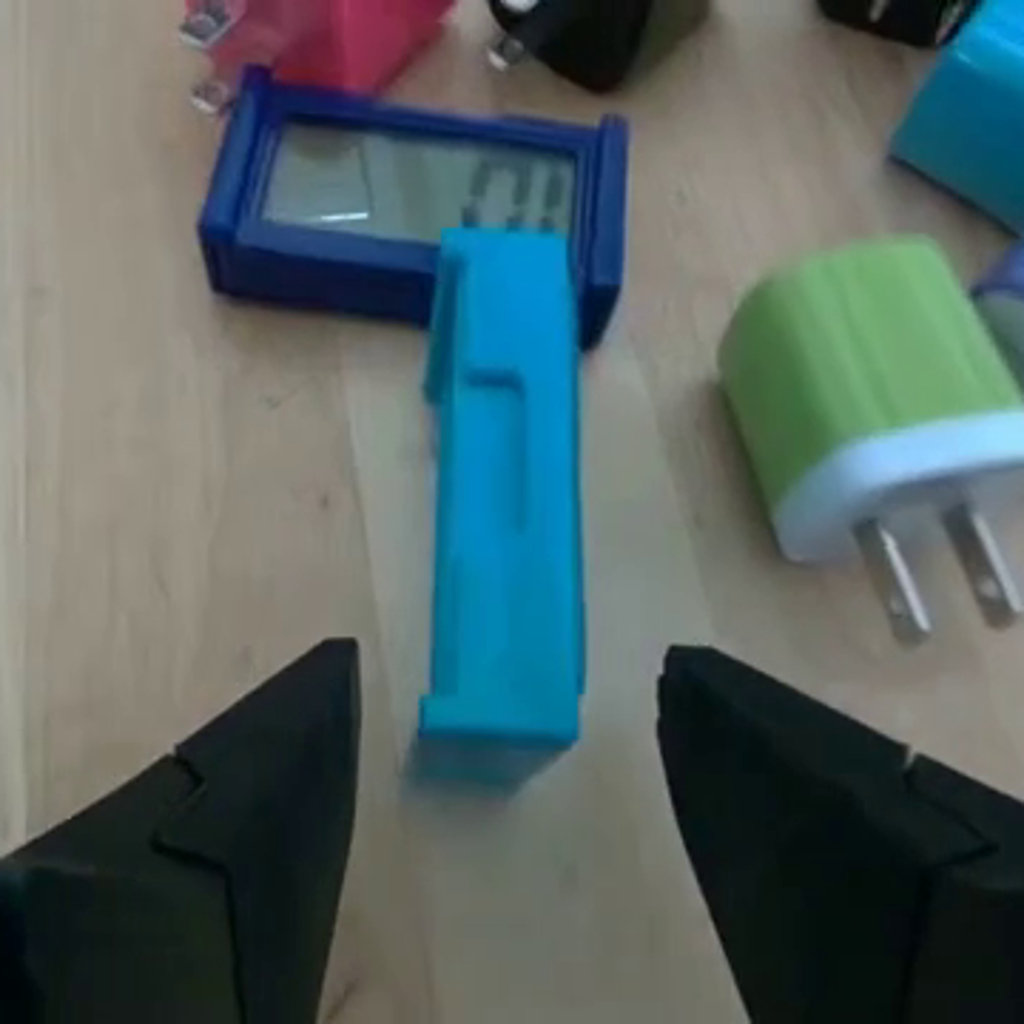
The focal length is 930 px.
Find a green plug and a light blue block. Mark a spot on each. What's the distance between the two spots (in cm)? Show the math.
Green plug: pixel (883, 413), depth ~ 11.1 cm
Light blue block: pixel (499, 709), depth ~ 9.1 cm
Difference across the image ~ 5.7 cm
Depth difference = 11.1 - 9.1 = 2.0 cm
Straight-line distance = sqrt(difference across the image**2 + depth difference**2) = sqrt(5.7**2 + 2.0**2) = 6.0 cm
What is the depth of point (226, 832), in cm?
6.3
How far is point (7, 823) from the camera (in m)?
0.115
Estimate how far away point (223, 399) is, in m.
0.140
